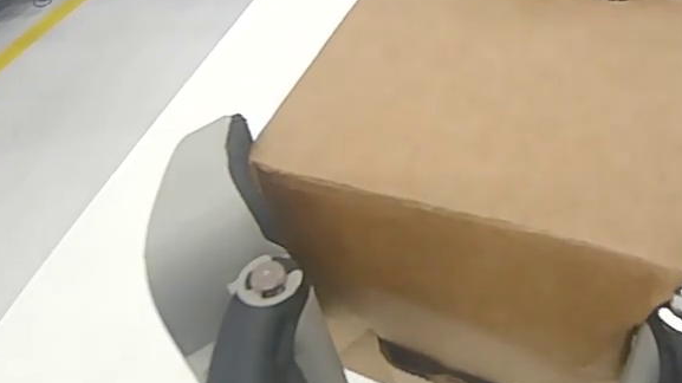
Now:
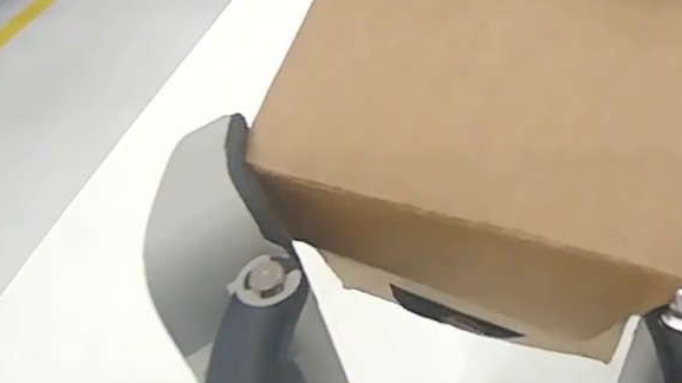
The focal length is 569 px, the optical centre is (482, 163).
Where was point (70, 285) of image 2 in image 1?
[78, 297]
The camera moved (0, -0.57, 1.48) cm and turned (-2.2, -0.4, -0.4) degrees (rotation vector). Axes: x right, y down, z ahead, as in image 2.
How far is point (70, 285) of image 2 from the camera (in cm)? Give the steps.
Match in image 1: (78, 297)
Lens distortion: too large to triangulate
Depth ≈ 35.5 cm
